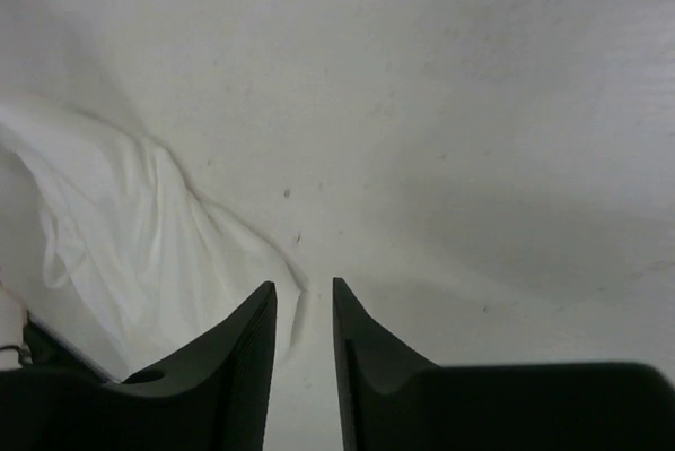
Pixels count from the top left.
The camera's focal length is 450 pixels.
1. Would the white fabric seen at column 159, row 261 remain out ahead of the end effector after it moves 5.3cm forward? Answer yes or no.
Yes.
2. Can you confirm the white fabric lies to the right of the end effector? Answer yes or no.
No.
